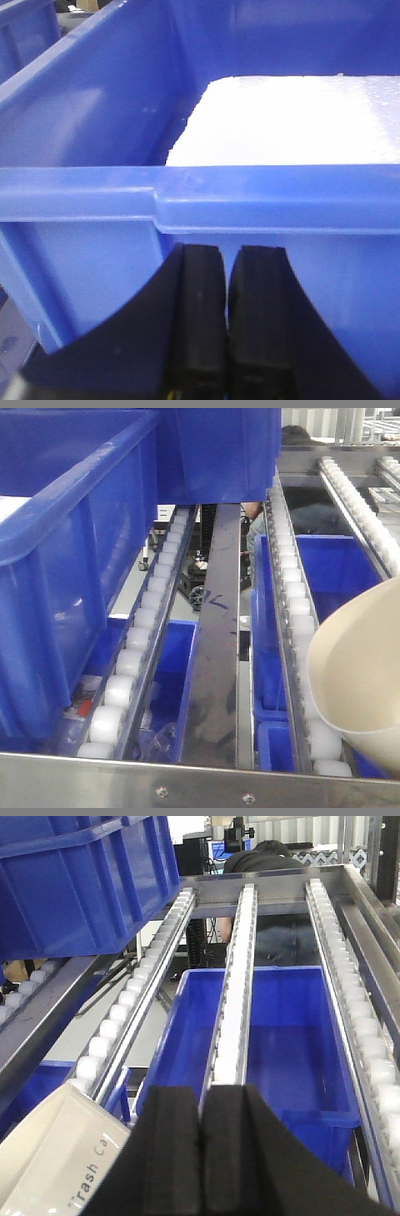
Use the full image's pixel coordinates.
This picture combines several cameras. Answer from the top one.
Prompt: Depth estimate for the blue crate at pixel x=294, y=251, please. I need it in centimeters.
Response: 15.9 centimetres

Prompt: Not the pixel distance, the real one: how far is the blue crate at pixel x=294, y=251 from point x=96, y=257? I need it in centimeters.
Response: 8.5 centimetres

Prompt: Looking at this photo, what's the depth of the white foam block at pixel x=328, y=120? I need it in centimeters.
Response: 37.0 centimetres

Prompt: what depth is point x=42, y=104 at
I need it in centimeters.
Response: 25.2 centimetres

Prompt: What is the direct line distance between the white foam block at pixel x=328, y=120 and point x=103, y=38? I need it in centimeters.
Response: 20.7 centimetres

Prompt: Camera distance of point x=103, y=38? I need it in centimeters.
Response: 35.2 centimetres

Prompt: Estimate depth: point x=250, y=307. I need it in centimeters.
Response: 8.5 centimetres

Prompt: Need depth of point x=180, y=68 from the camera. I need it in centimeters.
Response: 57.4 centimetres

